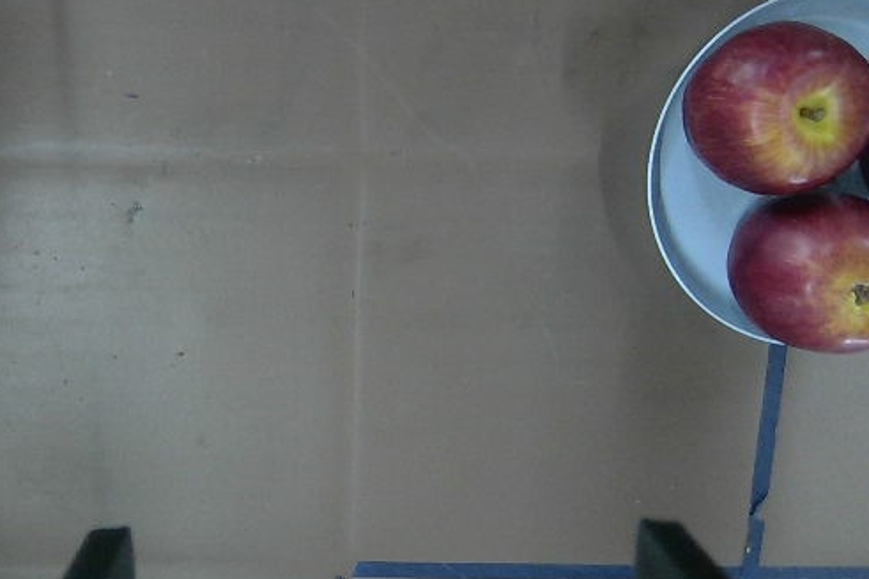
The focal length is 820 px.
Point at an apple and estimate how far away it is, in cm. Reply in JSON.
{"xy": [781, 105], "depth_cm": 35.5}
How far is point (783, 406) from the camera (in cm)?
45.3
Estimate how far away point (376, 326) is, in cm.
44.5
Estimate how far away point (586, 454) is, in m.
0.46
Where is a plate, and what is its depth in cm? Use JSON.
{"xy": [698, 211], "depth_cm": 42.7}
